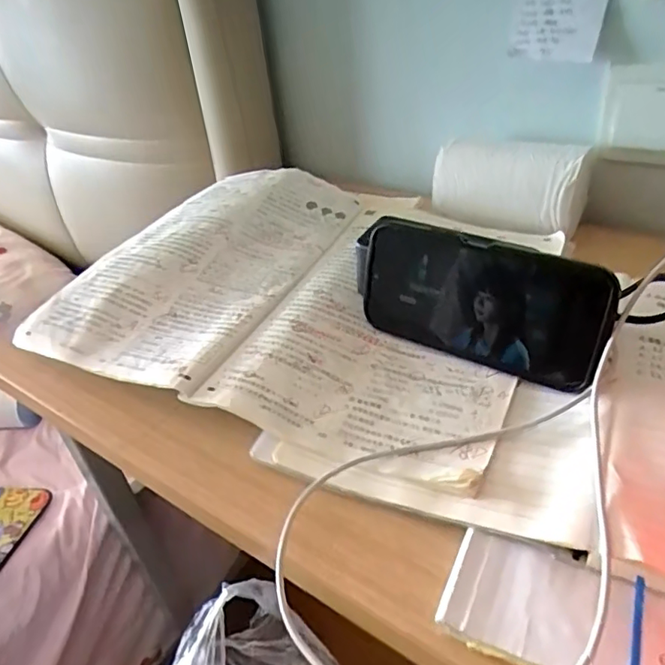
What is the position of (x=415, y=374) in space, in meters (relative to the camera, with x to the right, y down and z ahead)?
(0.057, 0.029, 0.384)

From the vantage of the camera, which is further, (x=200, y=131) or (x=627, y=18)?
(x=200, y=131)

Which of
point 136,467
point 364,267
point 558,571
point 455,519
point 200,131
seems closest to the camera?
point 558,571

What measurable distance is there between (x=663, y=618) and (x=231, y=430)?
0.822ft

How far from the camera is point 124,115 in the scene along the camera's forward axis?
0.76m

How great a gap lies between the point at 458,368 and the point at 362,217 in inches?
8.80

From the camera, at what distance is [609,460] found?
299mm

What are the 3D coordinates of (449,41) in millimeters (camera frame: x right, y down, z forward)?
(121, -299, 572)

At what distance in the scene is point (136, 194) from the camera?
0.82m

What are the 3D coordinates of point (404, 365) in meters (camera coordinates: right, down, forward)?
(0.051, 0.023, 0.393)

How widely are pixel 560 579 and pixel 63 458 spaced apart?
652mm

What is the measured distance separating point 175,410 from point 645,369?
30.9 centimetres

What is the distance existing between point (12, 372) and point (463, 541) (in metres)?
0.37

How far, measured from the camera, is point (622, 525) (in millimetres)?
269

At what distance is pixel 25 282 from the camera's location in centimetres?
89.7

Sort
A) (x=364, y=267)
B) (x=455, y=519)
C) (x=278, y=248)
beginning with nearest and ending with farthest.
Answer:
(x=455, y=519) < (x=364, y=267) < (x=278, y=248)

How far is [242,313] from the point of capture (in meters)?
0.44

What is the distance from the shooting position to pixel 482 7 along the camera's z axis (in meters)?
0.54

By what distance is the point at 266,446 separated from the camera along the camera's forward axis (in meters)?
0.35

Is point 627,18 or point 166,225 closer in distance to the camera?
point 627,18

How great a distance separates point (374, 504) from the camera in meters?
0.32

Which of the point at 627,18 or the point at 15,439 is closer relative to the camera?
the point at 627,18

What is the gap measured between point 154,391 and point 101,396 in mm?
52
